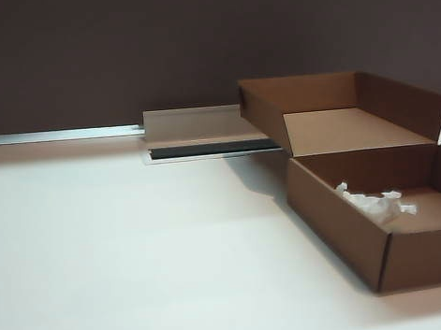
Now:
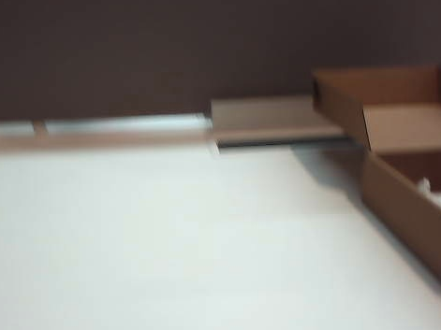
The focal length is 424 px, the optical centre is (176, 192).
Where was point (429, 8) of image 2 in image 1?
[342, 19]
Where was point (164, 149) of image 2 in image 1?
[96, 160]
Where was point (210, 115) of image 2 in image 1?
[142, 126]
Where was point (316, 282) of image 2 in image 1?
[247, 287]
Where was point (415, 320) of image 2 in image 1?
[338, 316]
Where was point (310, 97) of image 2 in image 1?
[237, 105]
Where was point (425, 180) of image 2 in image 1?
[343, 182]
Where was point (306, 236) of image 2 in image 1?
[237, 242]
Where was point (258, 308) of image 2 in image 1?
[191, 318]
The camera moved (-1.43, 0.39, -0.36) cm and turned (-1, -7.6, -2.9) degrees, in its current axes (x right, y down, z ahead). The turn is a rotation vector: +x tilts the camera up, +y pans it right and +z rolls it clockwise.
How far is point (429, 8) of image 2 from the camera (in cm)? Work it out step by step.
In image 1: (342, 19)
Lens distortion: small
Corrected for the turn = (342, 19) rotated by (1, 7.6, 2.9) degrees = (422, 9)
Disparity in x = 422 - 429 = -7 px, too small to triangulate
Depth ≈ 70.6 cm
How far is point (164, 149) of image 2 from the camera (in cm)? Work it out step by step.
In image 1: (96, 160)
Lens distortion: small
Corrected for the turn = (96, 160) rotated by (1, 7.6, 2.9) degrees = (155, 151)
Disparity in x = 155 - 164 = -9 px, too small to triangulate
Depth ≈ 70.0 cm
